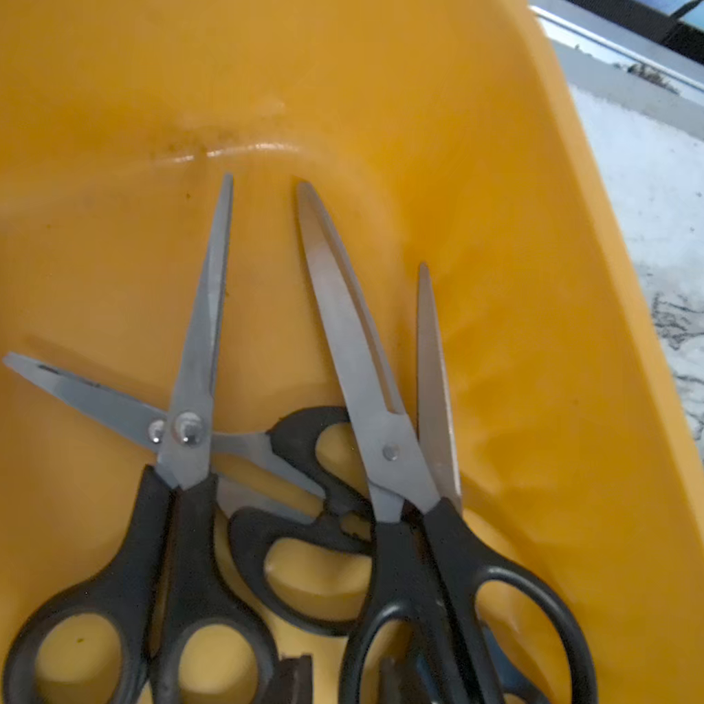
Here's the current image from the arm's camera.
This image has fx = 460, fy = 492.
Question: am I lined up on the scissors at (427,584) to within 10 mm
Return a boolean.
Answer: false

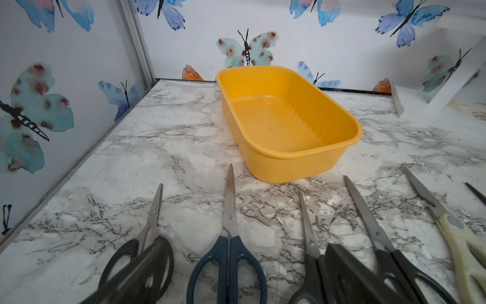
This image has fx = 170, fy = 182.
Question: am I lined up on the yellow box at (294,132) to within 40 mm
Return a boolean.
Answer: false

